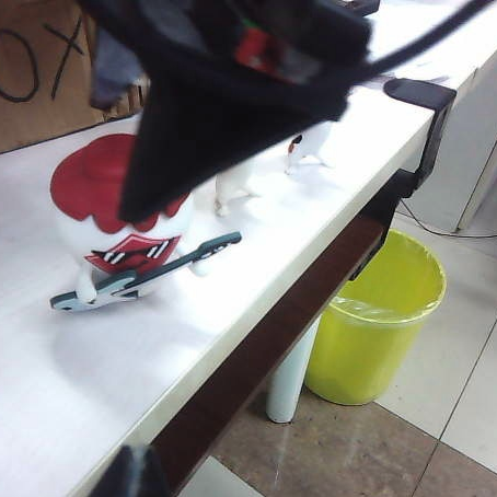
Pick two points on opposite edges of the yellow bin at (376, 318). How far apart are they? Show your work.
Physical size ~ 34.2 cm
Edges: (325, 399), (422, 243)
Size in pixels = sqrt((422 - 325)**2 + (399 - 243)**2) = 184 px
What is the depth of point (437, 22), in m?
0.51
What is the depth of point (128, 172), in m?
0.17
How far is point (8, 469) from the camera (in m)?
0.19
